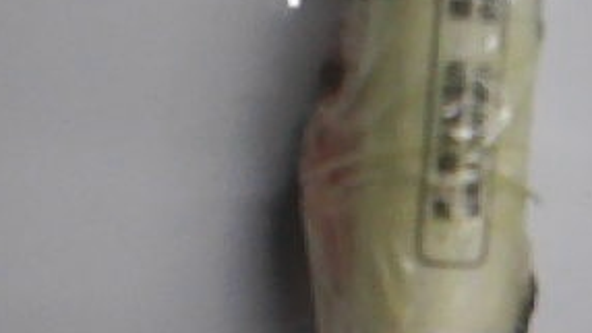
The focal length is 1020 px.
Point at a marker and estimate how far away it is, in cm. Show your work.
Location: (417, 143)
Endpoints: (312, 263), (531, 271)
Size in pixels = sqrt((531 - 312)^2 + (271 - 263)^2) = 219 px
True size ≈ 1.9 cm
Distance from the camera = focal length * true size / size in pixels = 1020 * 1.9 / 219 = 8.8 cm
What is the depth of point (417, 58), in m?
0.082
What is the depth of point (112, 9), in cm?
10.5
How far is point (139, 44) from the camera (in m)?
0.106
